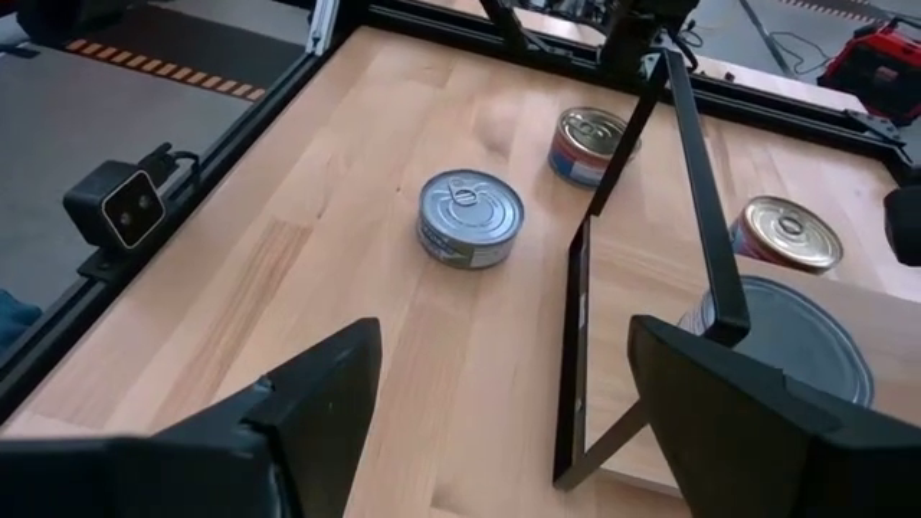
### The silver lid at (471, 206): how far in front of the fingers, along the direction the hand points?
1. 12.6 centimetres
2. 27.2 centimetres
2

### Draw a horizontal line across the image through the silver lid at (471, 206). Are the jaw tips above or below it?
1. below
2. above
1

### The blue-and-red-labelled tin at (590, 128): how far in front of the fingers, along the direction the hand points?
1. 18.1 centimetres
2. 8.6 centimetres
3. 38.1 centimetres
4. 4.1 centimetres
3

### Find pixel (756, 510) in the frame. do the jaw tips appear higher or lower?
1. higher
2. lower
1

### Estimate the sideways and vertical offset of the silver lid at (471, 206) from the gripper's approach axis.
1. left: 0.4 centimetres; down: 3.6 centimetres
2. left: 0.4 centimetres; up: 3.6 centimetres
1

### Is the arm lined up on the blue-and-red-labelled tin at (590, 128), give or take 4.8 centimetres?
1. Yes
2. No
2

